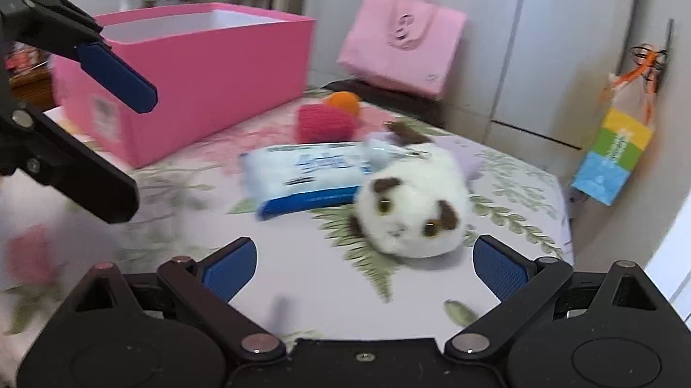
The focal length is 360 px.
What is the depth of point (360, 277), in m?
0.215
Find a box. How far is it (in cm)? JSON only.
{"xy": [220, 66], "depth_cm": 31.5}
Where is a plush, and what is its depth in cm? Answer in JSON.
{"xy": [411, 208], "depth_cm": 20.8}
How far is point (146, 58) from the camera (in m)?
0.232
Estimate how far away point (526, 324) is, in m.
0.063
